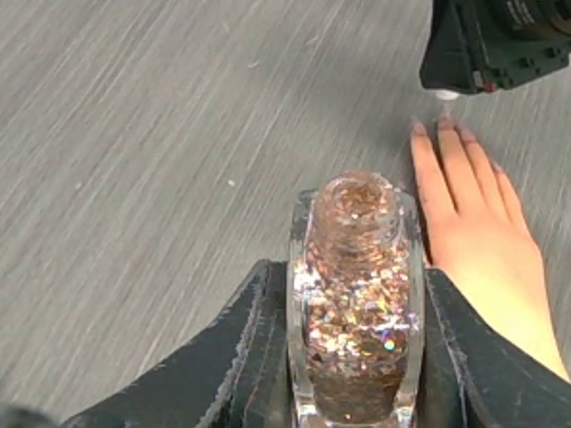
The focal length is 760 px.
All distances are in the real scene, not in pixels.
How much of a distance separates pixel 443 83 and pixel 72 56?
0.246 metres

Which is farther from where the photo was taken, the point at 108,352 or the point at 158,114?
the point at 158,114

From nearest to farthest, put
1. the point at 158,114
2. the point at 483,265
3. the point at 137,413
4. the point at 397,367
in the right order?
the point at 137,413 < the point at 397,367 < the point at 483,265 < the point at 158,114

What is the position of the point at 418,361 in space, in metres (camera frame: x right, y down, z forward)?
(0.020, 0.022, 0.112)

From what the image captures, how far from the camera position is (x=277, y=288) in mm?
130

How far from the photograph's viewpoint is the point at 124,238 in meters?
0.455

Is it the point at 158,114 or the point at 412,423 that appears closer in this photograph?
the point at 412,423

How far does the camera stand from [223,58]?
52.3 cm

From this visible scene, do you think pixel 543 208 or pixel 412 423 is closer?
pixel 412 423

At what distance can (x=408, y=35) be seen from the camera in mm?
545

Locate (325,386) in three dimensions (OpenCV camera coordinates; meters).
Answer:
(0.006, 0.026, 0.114)

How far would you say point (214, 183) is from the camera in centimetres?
47.7

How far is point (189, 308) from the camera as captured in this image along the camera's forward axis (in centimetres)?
43.7

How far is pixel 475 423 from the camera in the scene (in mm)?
74

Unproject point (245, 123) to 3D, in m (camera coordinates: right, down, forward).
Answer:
(-0.025, -0.059, 0.498)

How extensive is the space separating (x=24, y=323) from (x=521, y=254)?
28.2cm

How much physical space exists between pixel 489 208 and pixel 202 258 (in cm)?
17.4

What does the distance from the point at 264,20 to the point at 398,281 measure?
45.6 cm

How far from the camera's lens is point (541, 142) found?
1.667 feet

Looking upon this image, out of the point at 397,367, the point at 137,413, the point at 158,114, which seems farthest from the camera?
the point at 158,114

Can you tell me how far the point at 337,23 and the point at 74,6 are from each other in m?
0.184

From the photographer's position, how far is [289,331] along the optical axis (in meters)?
0.114

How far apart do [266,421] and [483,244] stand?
35.3 centimetres
